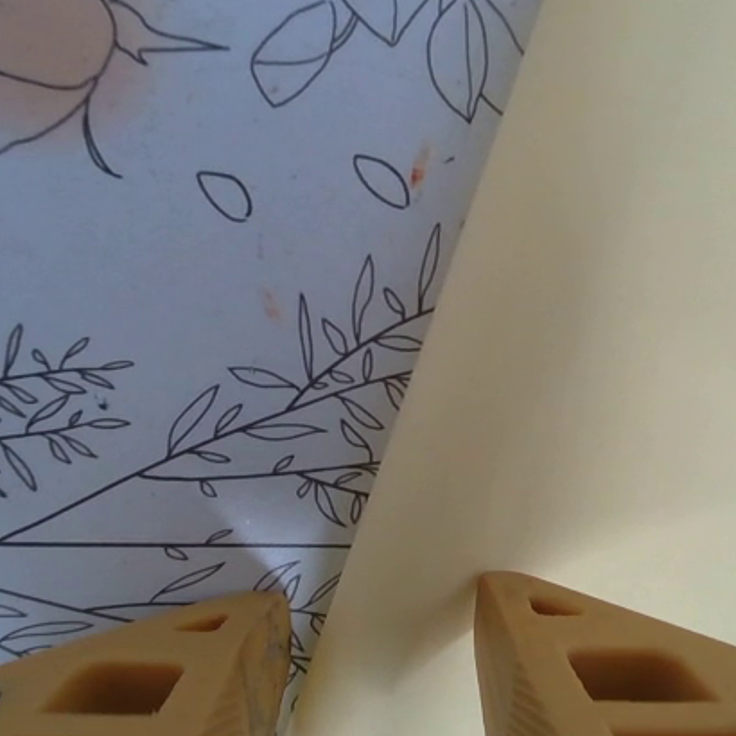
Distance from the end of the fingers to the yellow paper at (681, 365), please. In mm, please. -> 52 mm
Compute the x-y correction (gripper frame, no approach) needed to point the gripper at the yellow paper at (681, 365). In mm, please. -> right: 40 mm / up: 29 mm
